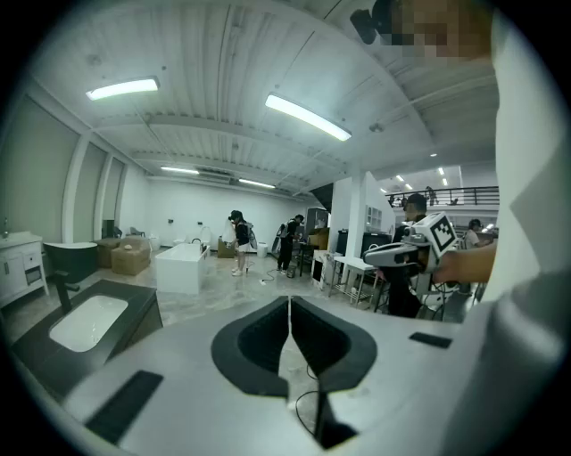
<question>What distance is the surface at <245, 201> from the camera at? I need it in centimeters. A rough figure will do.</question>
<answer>It's 502 centimeters away.</answer>
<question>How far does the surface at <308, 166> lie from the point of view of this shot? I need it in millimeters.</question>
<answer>3357 millimeters.</answer>
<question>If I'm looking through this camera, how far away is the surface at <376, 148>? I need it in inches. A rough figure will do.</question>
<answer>Its depth is about 80 inches.</answer>
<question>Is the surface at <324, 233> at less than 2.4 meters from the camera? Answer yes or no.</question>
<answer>no</answer>
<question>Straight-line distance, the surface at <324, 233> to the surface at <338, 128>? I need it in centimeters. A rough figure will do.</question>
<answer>Looks like 272 centimeters.</answer>
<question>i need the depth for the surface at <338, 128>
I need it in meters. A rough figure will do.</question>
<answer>The surface at <338, 128> sits about 1.41 meters away.</answer>
